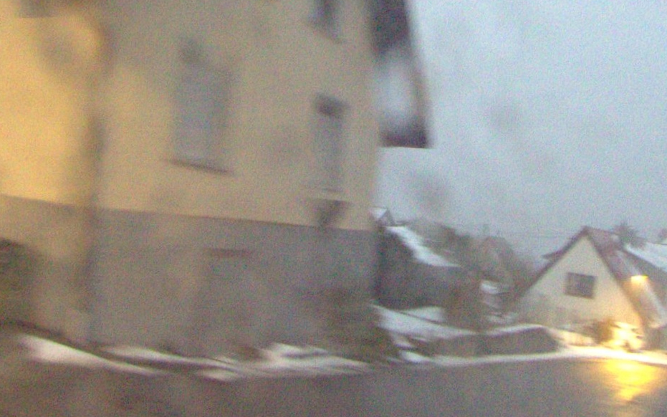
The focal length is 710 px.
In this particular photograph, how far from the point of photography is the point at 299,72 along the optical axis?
41.1ft

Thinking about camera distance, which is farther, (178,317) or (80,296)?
(178,317)

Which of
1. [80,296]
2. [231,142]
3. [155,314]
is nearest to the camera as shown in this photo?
[80,296]

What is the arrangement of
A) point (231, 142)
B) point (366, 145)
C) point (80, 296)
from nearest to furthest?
point (80, 296) < point (231, 142) < point (366, 145)

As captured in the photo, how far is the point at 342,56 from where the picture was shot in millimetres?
13797

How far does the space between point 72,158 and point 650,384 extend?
870 cm

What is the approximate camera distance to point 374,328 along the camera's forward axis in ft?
46.0

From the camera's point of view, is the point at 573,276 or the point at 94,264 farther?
the point at 573,276

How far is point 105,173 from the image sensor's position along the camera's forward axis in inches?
342

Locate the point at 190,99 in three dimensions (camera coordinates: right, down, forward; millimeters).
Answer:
(-2051, -1518, 10172)

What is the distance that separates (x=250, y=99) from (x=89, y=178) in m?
3.54

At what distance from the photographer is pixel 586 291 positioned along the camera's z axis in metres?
41.5

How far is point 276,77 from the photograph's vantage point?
11.9 meters

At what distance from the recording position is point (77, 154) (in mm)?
8283

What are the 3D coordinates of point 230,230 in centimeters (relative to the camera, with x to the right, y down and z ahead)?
(-160, 33, 1095)

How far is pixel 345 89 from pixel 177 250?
224 inches

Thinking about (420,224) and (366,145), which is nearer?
(366,145)

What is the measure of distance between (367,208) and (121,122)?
24.8ft

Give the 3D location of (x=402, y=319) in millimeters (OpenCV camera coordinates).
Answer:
(1828, 2834, 18671)

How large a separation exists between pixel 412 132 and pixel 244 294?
21.3 ft

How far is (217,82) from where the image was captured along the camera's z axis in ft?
35.1

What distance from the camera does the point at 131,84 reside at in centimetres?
892

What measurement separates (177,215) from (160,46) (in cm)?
221
